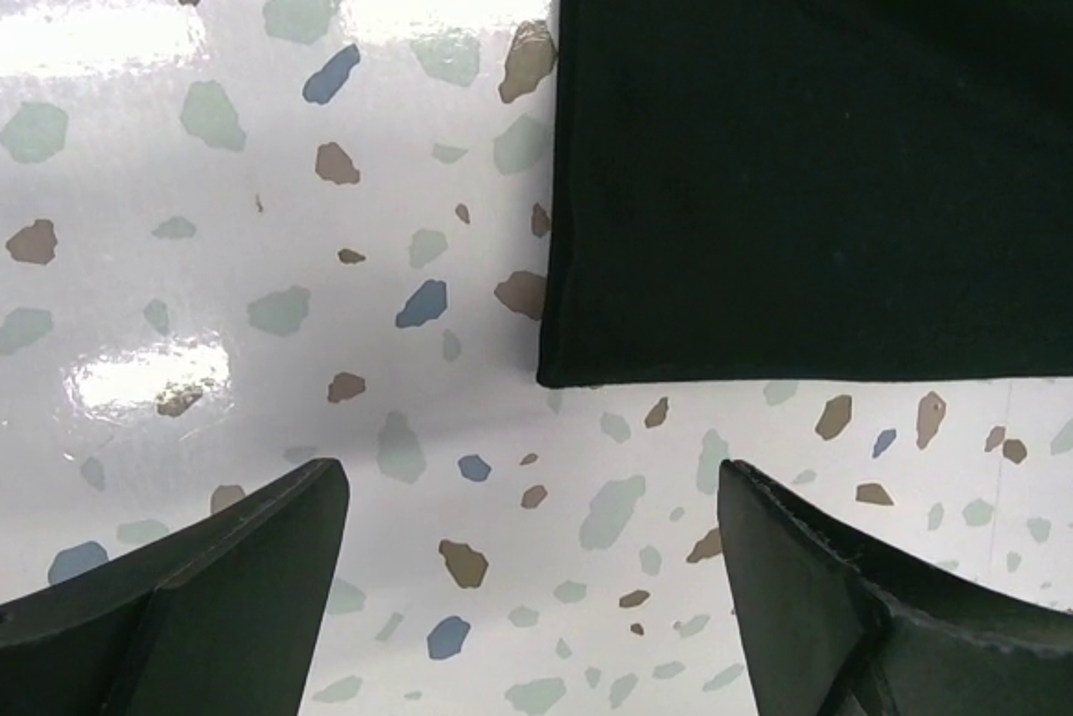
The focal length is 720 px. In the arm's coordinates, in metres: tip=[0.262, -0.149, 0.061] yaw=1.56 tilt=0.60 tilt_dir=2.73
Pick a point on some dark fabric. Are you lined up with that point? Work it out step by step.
Dark fabric: pixel (854, 126)
Spot straight below the gripper: (486, 391)
Error right in the image ≈ 0.101 m
Error up in the image ≈ 0.070 m
Image right, in the arm's axes = (cos(yaw), sin(yaw)) = (cos(1.56), sin(1.56)) = (0.011, 1.000)
Image up, in the arm's axes = (-sin(yaw), cos(yaw)) = (-1.000, 0.011)
Move = error right · image right + error up · image up = 0.101 · (0.011, 1.000) + 0.070 · (-1.000, 0.011) = (-0.069, 0.102) m
New position = tip + move = (0.262, -0.149) + (-0.069, 0.102) = (0.193, -0.047) m
Distance to move = √((-0.069)² + 0.102²) = 0.123 m
Lined up (within 0.02 m)? 0.123 ≥ 0.02, so no
